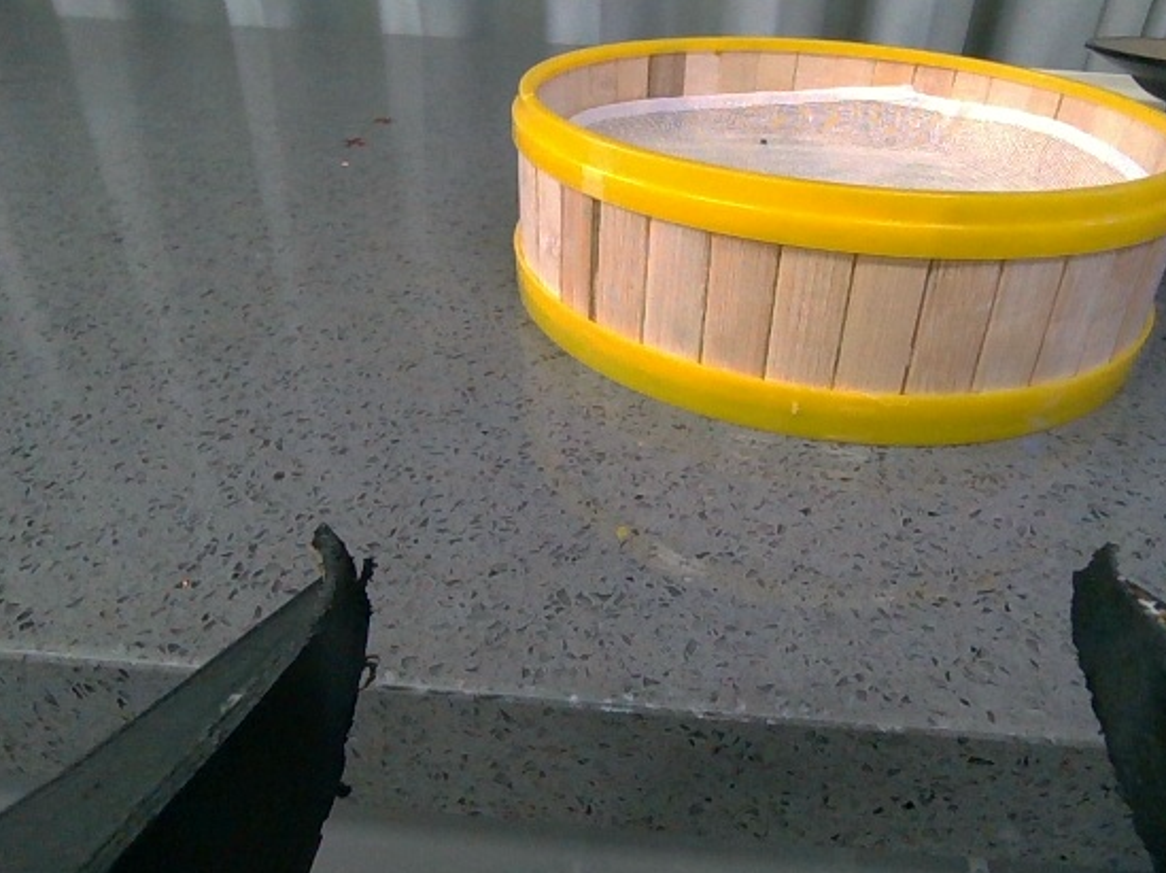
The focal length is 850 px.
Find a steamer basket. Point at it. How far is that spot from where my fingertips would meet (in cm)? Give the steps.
Where the fingertips would meet: pixel (710, 597), depth ≈ 10.2 cm
Steamer basket: pixel (810, 309), depth ≈ 20.9 cm
Forward = object depth − fingertip depth = 20.9 − 10.2 = 10.7 cm
Right of the fingertips ≈ 3.4 cm
Down from the fingertips ≈ -4.8 cm
Straight-line distance = √(forward² + right² + down²) = √(10.7² + 3.4² + (-4.8)²) = 12.2 cm
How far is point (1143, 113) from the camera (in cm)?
29.0
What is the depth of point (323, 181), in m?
0.396
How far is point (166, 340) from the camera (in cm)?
25.8
